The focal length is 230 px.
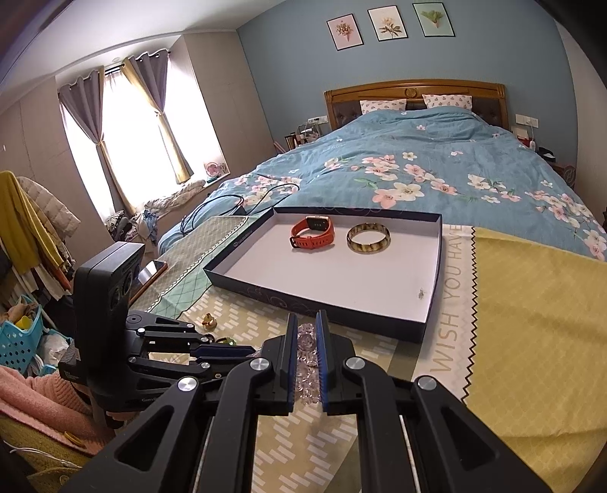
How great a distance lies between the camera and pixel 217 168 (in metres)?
2.392

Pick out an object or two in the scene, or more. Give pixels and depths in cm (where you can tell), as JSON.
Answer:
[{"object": "yellow cloth", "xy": [531, 341]}, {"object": "black cable", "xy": [243, 199]}, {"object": "phone", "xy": [152, 271], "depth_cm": 41.7}]

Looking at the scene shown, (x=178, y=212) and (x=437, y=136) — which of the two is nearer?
(x=437, y=136)

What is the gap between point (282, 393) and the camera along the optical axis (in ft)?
0.225

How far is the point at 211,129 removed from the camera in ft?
6.827

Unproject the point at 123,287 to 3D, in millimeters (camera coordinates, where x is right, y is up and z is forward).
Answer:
(-128, -18, 128)

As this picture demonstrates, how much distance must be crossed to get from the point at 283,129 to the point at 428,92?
71.07 inches

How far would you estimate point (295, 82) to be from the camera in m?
2.066

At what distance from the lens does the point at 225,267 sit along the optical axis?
0.351 m

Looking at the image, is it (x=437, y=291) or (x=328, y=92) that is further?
(x=328, y=92)

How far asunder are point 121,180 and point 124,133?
0.509 meters

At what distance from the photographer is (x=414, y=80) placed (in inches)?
55.60

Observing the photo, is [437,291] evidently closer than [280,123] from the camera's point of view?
Yes

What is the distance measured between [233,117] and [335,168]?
2.200m

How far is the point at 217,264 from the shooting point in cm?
33.9

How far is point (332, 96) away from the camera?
1.935 m

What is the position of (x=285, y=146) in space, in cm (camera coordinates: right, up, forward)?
(-25.5, 150.1, 274.1)

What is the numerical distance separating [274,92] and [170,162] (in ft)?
4.860
